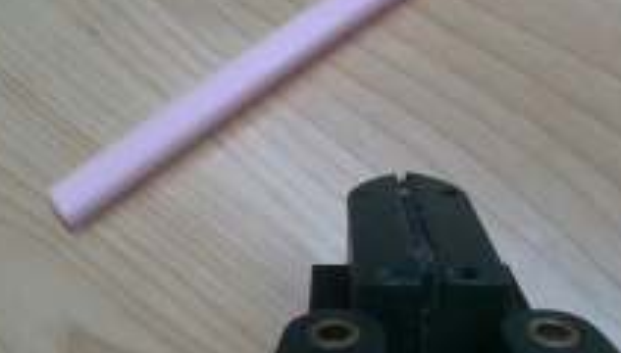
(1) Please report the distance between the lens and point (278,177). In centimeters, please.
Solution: 15.8 centimeters.
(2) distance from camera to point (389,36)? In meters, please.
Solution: 0.174 meters.
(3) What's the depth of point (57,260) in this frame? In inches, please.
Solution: 6.1 inches.
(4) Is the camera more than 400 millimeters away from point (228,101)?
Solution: No.
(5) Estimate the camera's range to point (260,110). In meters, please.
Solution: 0.168 meters.
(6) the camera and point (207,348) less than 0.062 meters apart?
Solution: No.
